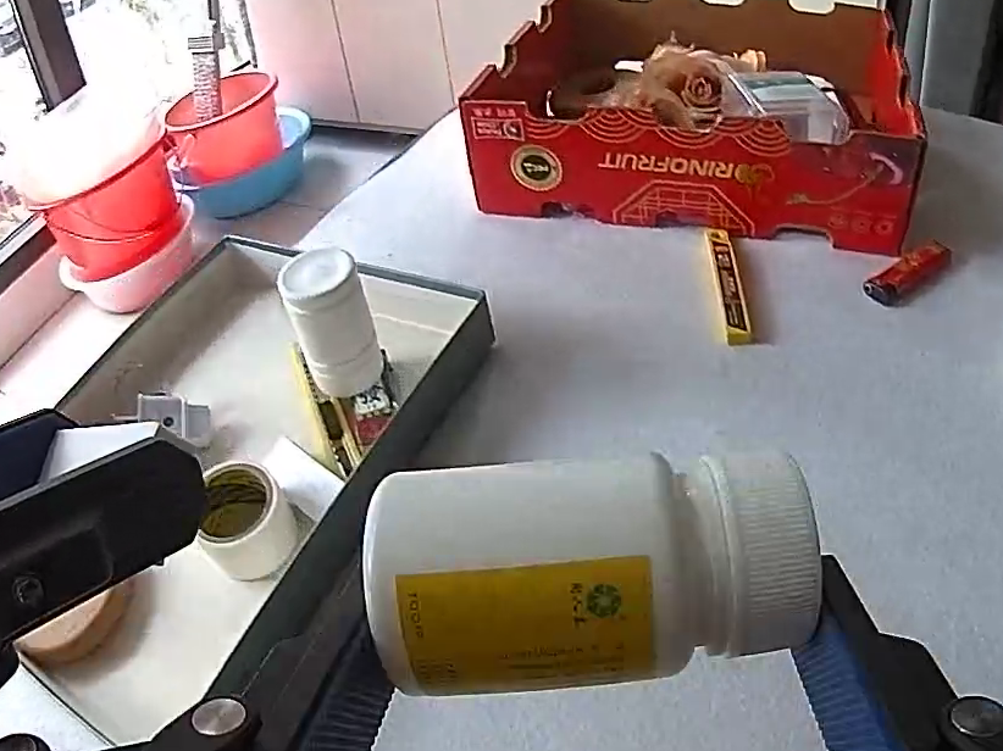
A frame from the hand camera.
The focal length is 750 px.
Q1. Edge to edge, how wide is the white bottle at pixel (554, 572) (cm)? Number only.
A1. 3

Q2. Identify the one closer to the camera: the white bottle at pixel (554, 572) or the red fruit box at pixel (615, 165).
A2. white bottle

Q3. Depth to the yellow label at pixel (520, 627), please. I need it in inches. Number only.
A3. 4

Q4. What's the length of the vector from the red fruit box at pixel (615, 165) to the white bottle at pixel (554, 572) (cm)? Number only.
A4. 40

